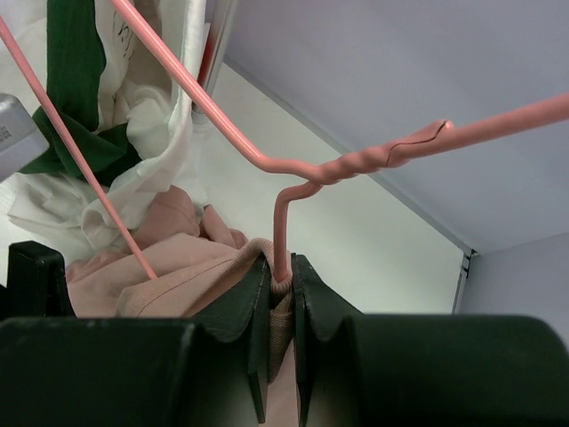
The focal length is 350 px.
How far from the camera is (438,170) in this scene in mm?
618

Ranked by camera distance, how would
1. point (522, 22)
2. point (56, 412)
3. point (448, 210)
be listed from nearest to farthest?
point (56, 412), point (522, 22), point (448, 210)

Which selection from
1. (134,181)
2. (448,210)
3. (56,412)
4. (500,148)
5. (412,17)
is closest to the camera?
(56,412)

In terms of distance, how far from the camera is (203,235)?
0.449 metres

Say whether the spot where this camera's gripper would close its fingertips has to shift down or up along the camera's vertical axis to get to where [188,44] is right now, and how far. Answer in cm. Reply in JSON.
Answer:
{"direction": "up", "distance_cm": 13.1}

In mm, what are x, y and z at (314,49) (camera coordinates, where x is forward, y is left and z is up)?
(547, -52, 255)

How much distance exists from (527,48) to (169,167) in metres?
0.448

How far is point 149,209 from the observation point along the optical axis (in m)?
0.400

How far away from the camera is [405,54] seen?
49.2 cm

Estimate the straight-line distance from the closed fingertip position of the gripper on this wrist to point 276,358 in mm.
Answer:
45

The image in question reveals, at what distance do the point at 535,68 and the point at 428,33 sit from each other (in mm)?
139

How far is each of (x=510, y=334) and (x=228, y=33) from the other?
1.329 feet

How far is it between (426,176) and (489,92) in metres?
0.189

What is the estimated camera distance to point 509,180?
0.569 m

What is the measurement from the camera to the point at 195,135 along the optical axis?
0.506 metres

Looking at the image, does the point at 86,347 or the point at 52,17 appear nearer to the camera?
the point at 86,347

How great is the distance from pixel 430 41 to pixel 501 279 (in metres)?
0.456

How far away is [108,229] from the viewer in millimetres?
391

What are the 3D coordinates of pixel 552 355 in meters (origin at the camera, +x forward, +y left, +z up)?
(0.031, -0.024, -0.013)

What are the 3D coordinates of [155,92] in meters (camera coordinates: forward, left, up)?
(0.407, 0.147, 0.140)

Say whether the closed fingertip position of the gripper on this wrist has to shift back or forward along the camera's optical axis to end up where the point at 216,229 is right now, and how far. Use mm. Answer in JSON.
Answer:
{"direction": "forward", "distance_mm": 302}

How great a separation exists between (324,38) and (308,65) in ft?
0.178

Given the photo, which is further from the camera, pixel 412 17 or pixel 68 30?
pixel 412 17

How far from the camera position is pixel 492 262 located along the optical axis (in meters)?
0.693

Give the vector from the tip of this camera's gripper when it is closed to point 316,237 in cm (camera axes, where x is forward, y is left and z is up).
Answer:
(41.6, -5.7, -2.1)

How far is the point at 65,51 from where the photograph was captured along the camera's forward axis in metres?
0.205

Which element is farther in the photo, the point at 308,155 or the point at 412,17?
the point at 308,155
